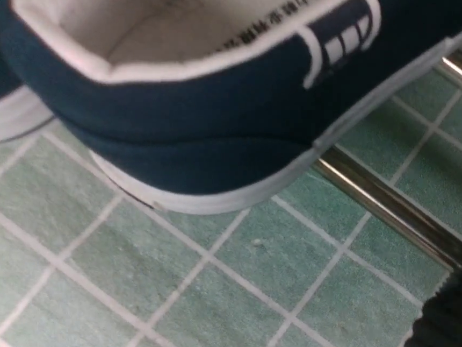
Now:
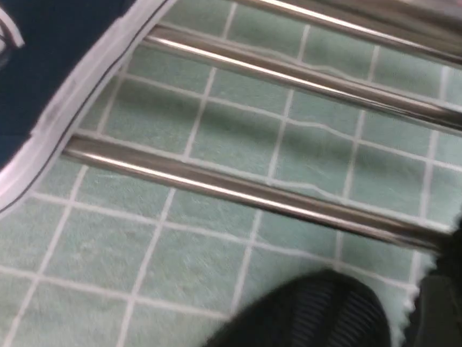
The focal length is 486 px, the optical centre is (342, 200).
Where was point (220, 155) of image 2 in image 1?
[428, 196]
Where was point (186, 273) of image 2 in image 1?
[351, 314]
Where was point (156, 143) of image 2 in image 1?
[367, 159]
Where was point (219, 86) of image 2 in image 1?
[453, 121]
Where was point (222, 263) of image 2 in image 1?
[391, 319]
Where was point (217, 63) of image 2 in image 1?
[460, 94]
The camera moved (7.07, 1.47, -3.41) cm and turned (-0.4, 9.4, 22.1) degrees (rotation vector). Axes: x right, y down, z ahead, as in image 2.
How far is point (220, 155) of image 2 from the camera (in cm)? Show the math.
In image 1: (428, 196)
Lens distortion: small
Corrected for the turn = (428, 196) rotated by (0.4, -9.4, -22.1) degrees = (341, 176)
Disparity in x = 341 − 220 = 121 px
Pixels from centre = 341 − 342 = -1 px
Depth = (focal length × move right − pixels from centre × move ahead) ÷ disparity = (486 × 7.07 − (-1) × (-3.41)) ÷ 121 = (3436.02 − 3.41) ÷ 121 = 3432.61 ÷ 121 = 28.4 cm
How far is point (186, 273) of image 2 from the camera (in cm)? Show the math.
In image 1: (351, 314)
Lens distortion: small
Corrected for the turn = (351, 314) rotated by (0.4, -9.4, -22.1) degrees = (315, 314)
Disparity in x = 315 − 186 = 129 px
Pixels from centre = 315 − 342 = -27 px
Depth = (focal length × move right − pixels from centre × move ahead) ÷ disparity = (486 × 7.07 − (-27) × (-3.41)) ÷ 129 = (3436.02 − 92.07) ÷ 129 = 3343.95 ÷ 129 = 25.9 cm
